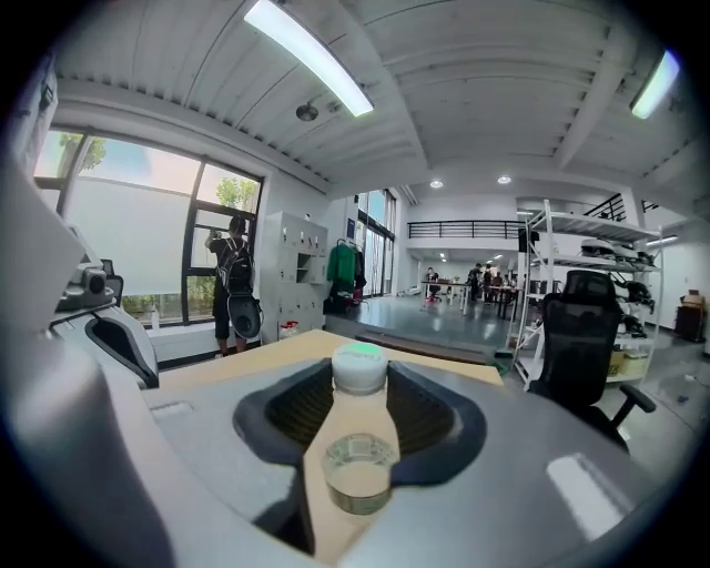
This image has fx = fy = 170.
Ranking the spot at pixel (345, 284) and the spot at pixel (384, 148) by depth, the farther comes out as the spot at pixel (345, 284).
For the spot at pixel (418, 165) versus the spot at pixel (445, 143), closer to the camera is the spot at pixel (445, 143).
From the lens, the spot at pixel (387, 176) is about 7.5 feet away.
A straight line from the spot at pixel (387, 176) to the spot at pixel (384, 148) would be 1.5 feet long.
When the spot at pixel (313, 219) and the spot at pixel (456, 165) are compared by camera distance, the farther is the spot at pixel (313, 219).
Measured in 3D, the distance from the spot at pixel (345, 284) to the spot at pixel (418, 165) is 7.6 feet.
In the real scene, the spot at pixel (456, 165) and the spot at pixel (445, 143) are separated by 1.2 feet, point to point.
